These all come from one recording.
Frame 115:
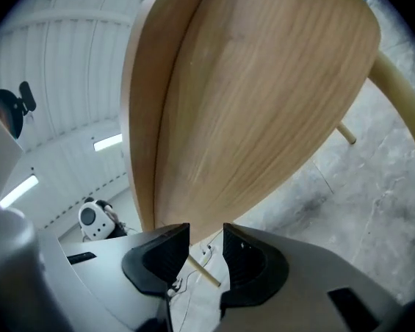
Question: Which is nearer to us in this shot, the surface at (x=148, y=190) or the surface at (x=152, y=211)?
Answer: Closer: the surface at (x=148, y=190)

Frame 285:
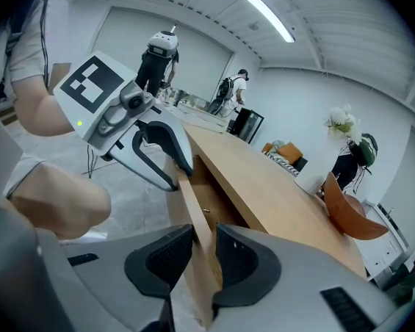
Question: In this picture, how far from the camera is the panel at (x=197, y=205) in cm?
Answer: That's 12.9 cm.

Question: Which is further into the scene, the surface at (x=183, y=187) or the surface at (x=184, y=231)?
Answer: That's the surface at (x=183, y=187).

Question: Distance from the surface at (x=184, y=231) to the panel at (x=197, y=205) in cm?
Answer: About 4.2 cm, straight-line.

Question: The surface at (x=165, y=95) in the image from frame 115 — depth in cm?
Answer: It's 8.2 cm away.

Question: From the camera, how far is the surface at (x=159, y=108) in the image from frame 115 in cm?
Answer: 8.7 cm or so.

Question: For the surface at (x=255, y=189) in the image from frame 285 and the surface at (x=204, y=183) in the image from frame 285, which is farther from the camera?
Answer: The surface at (x=204, y=183) in the image from frame 285 sits farther back.

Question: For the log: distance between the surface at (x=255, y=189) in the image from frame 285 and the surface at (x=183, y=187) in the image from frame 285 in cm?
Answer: Roughly 10.8 cm.

